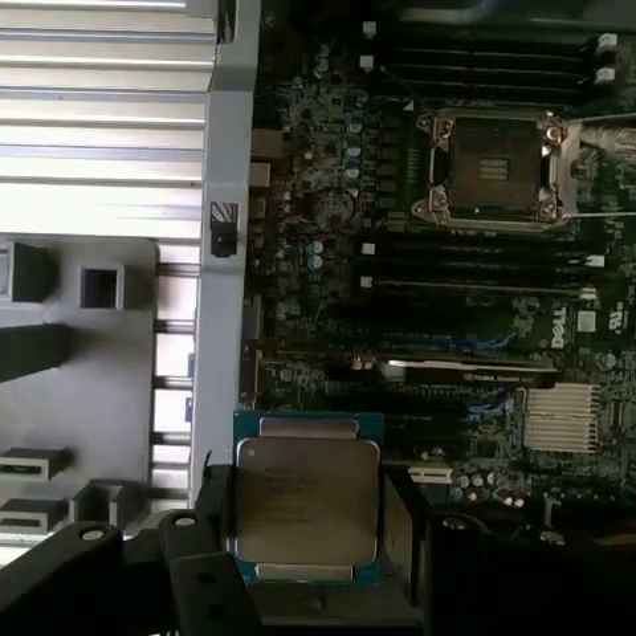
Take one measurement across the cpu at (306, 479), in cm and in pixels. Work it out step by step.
Real span ≈ 5.0 cm
Opposite edges: (305, 581), (308, 412)
Span in pixels = √((308 - 305)² + (581 - 412)²) = 169 px
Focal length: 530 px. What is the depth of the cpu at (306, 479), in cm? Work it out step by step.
Distance from the camera = focal length × real span / span in pixels = 530 × 5.0 / 169 = 15.7 cm
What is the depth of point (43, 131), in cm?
36.2
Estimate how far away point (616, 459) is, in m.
0.345
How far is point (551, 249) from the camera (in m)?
0.336
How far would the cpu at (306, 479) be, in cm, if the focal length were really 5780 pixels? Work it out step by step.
Distance from the camera = focal length × real span / span in pixels = 5780 × 5.0 / 169 = 171.0 cm
